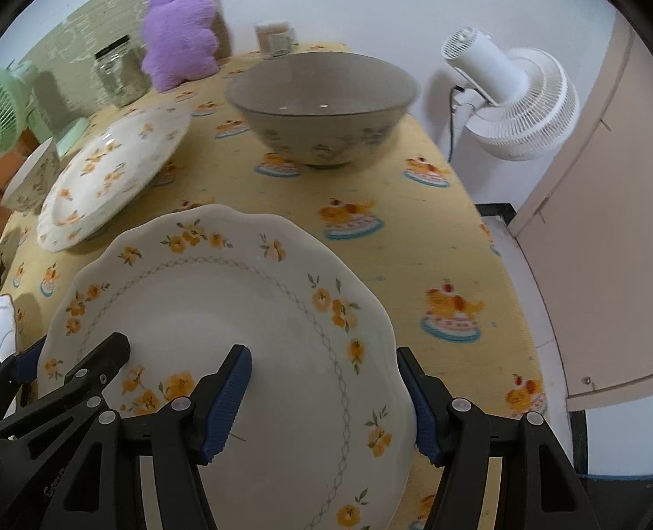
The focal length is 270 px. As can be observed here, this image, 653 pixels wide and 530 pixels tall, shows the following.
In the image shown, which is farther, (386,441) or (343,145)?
(343,145)

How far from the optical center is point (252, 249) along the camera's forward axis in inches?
5.08

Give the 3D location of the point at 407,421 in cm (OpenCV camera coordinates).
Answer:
(2.7, 5.2, 7.6)

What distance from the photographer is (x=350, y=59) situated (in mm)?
174

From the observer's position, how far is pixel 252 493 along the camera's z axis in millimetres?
87

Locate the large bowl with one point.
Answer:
[323,110]

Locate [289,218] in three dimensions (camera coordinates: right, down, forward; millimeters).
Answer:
(-24, -31, 173)

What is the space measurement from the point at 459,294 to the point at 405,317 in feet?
0.126

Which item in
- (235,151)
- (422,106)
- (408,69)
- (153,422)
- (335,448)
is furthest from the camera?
(422,106)

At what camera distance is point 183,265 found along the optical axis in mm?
135

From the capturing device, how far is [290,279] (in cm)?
12.2

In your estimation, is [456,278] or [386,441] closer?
[386,441]

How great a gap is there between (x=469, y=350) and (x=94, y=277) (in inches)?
8.92

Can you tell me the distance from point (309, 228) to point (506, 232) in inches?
48.27

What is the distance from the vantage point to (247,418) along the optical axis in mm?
106

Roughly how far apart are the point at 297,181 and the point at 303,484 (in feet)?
0.611

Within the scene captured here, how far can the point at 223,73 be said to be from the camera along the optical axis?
12.87 inches

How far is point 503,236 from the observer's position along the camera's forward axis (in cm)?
103.3
